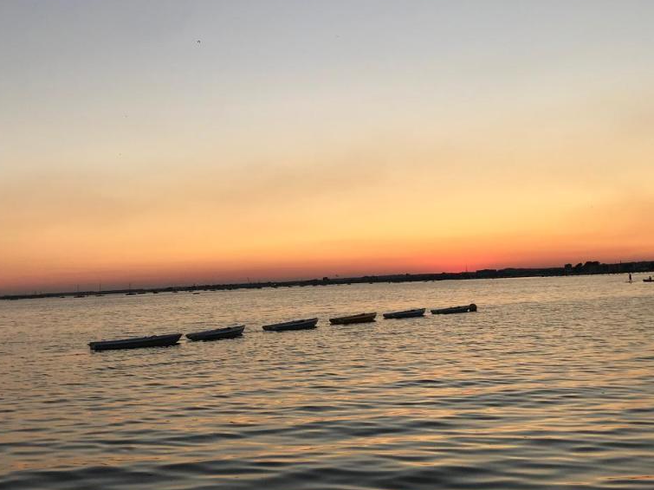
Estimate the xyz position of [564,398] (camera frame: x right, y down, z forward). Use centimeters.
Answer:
(903, 588, 2740)

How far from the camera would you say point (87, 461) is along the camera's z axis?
65.1ft

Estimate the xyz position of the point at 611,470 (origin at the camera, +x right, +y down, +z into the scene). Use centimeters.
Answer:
(646, 514, 1637)

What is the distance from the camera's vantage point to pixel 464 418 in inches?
952

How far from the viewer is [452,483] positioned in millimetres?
15808

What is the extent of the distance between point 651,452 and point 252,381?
23.9 m

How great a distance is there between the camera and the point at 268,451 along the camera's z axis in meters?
20.4

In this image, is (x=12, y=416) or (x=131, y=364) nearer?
(x=12, y=416)

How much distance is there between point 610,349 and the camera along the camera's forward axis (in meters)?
46.0

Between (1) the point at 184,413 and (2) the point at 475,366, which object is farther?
(2) the point at 475,366

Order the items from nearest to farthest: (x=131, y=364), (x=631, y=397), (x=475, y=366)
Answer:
(x=631, y=397), (x=475, y=366), (x=131, y=364)

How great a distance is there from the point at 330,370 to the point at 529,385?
549 inches

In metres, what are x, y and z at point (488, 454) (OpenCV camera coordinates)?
(4.18, 5.45, 18.66)

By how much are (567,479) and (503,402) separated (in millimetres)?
11572

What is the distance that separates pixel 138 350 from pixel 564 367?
39.4 m

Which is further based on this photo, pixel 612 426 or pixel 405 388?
pixel 405 388

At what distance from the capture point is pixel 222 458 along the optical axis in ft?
64.5

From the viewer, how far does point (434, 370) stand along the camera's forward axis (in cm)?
3909

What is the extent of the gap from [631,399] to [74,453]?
19446mm

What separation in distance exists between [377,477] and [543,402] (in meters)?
12.1

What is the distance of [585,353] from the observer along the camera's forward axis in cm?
4428

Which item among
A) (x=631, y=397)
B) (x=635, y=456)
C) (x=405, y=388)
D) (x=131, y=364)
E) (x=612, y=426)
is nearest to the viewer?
(x=635, y=456)

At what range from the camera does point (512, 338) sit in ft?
200
